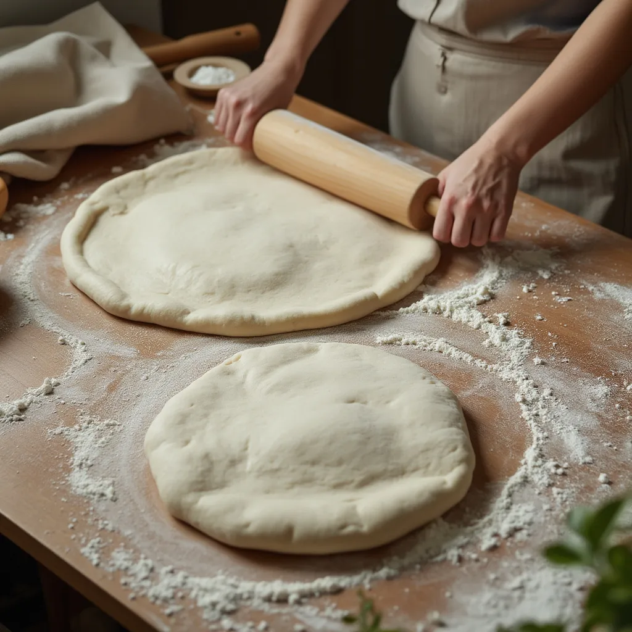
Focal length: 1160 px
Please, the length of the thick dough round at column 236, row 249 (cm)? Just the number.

40

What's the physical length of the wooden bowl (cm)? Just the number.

10

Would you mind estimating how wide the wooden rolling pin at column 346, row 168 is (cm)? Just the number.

6

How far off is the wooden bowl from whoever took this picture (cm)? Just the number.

156

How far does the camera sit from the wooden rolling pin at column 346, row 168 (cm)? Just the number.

128

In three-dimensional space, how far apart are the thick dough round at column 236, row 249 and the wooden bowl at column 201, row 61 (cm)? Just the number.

44

